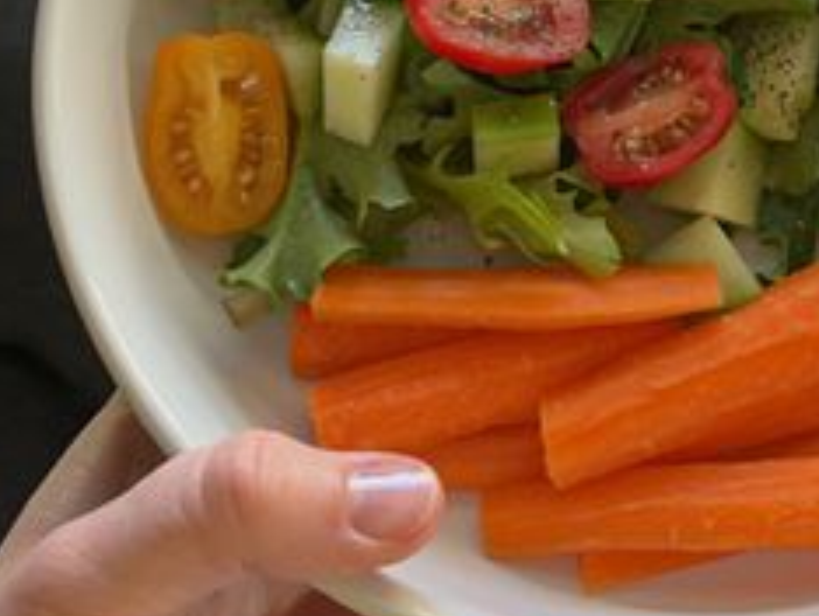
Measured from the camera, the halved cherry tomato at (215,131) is five hundred twenty millimetres away.
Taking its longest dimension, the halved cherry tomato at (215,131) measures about thirty-four millimetres.
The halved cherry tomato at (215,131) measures twenty-four millimetres across.
